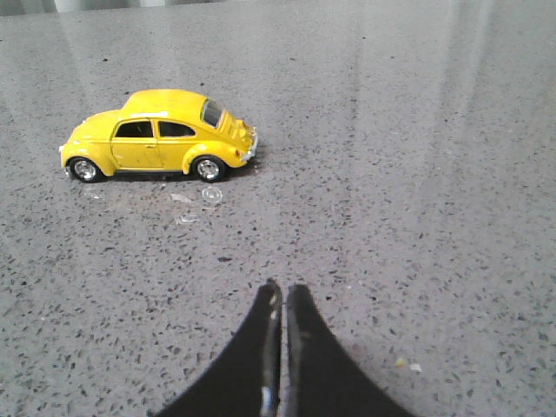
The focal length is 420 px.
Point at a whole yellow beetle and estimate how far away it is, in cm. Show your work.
Pixel: (160, 135)
Endpoints: (69, 135), (257, 135)
Apparent size = 257 - 69 = 188 px
Actual size ≈ 10.6 cm
Depth = focal length × actual size / apparent size = 420 × 10.6 / 188 = 23.7 cm
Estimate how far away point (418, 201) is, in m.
0.218
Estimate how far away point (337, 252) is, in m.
0.192
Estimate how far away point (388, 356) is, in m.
0.150
